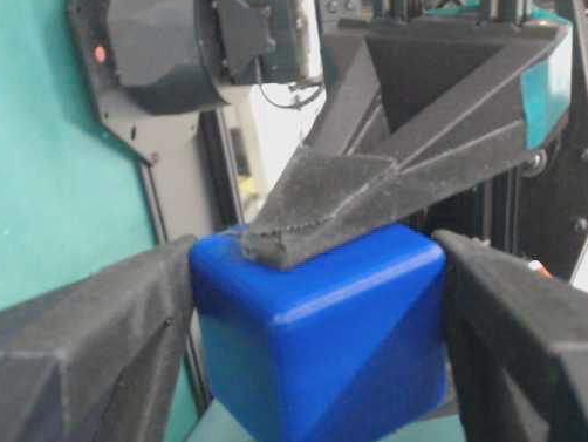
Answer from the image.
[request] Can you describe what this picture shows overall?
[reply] A glossy blue block fills the lower middle of the view, with dark gripper fingers around it. Behind it are black and grey mechanical parts, including a rounded dark housing and a cable. Smooth green surfaces show at the left and along the bottom.
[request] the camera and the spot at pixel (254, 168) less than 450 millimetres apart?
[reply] No
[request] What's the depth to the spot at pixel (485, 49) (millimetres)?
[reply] 186
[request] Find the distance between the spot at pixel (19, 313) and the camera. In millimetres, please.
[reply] 105
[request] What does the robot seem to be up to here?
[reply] Gripping or handling a blue block
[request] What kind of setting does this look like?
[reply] A robotics workspace with green surfaces
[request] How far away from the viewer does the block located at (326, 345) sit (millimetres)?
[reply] 139
